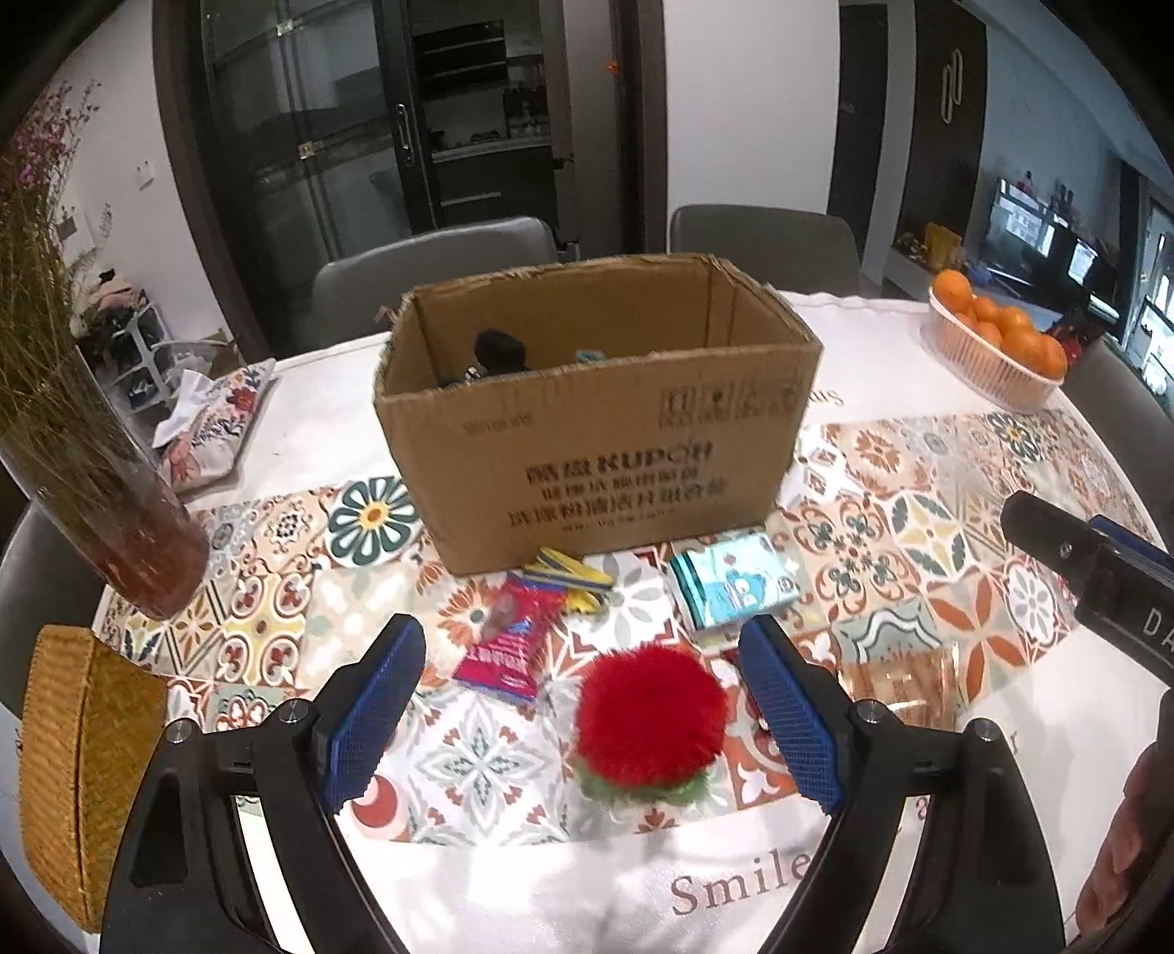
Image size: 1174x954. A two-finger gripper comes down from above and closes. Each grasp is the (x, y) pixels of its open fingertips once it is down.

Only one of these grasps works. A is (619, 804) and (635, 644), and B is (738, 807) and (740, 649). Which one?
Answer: A

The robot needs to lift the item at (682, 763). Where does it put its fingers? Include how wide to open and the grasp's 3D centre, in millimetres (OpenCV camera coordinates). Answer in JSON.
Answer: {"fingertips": [[568, 692], [732, 750]], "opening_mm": 90, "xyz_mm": [34, 112, 204]}

